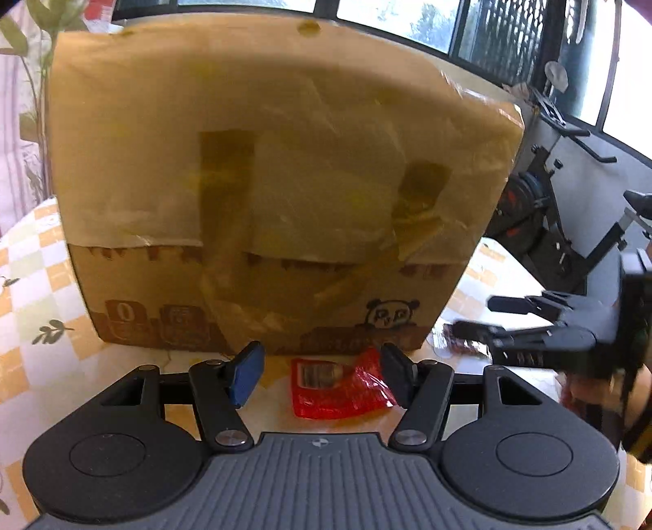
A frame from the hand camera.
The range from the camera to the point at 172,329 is 21 centimetres.
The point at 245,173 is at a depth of 15 centimetres.
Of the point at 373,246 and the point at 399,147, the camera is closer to the point at 399,147.
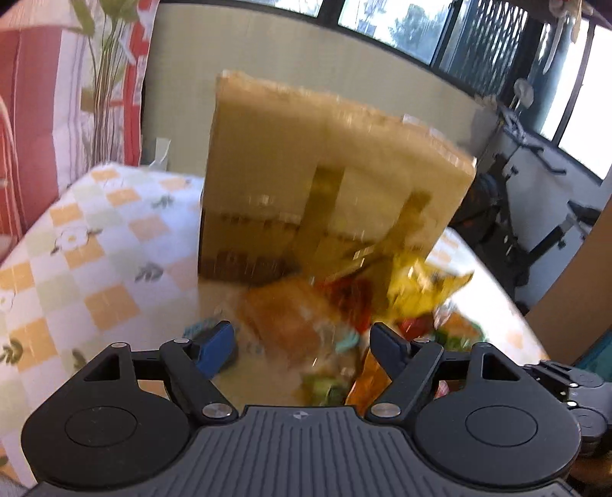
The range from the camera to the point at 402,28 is 119 centimetres.
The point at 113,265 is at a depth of 30 centimetres.
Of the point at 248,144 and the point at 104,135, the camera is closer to the point at 248,144.
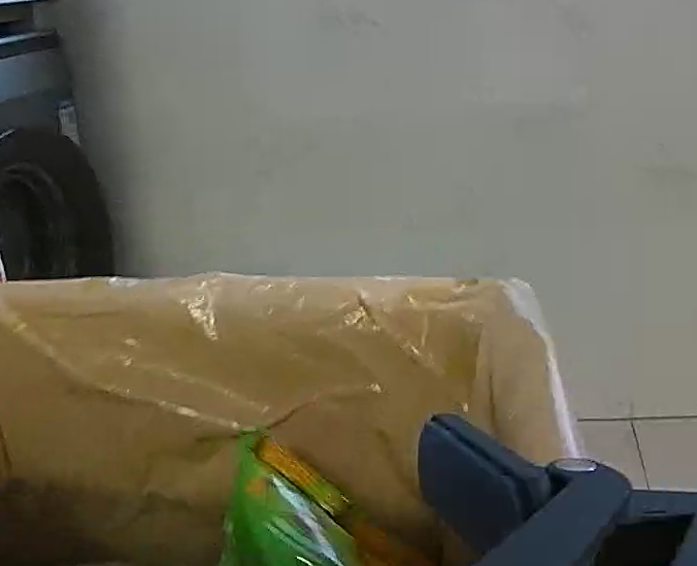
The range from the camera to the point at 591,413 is 147 centimetres.
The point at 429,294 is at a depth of 31 centimetres.
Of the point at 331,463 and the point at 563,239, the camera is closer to the point at 331,463.
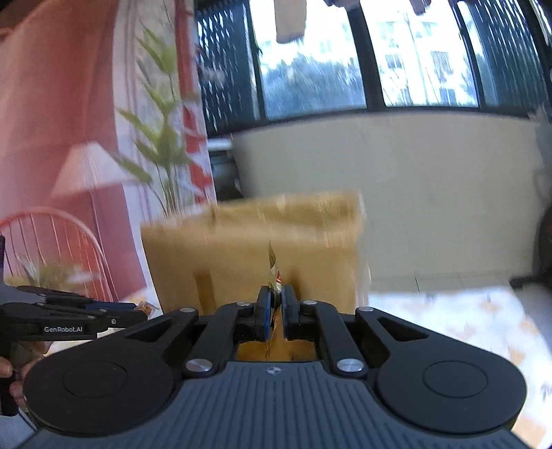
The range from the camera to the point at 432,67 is 112 centimetres.
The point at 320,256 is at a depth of 23 centimetres.
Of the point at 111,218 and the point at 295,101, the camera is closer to the point at 111,218.
